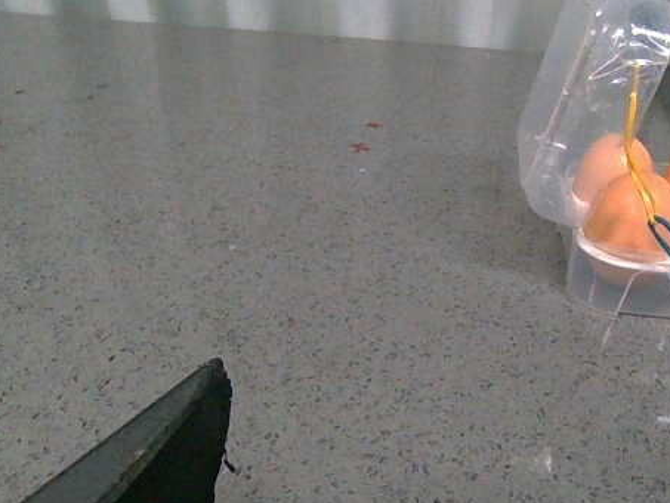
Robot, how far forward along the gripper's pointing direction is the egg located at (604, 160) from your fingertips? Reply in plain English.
Still 18.5 centimeters.

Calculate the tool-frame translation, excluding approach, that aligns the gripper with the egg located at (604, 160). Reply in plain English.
You'd move 7.9 centimeters to the right and 2.9 centimeters down.

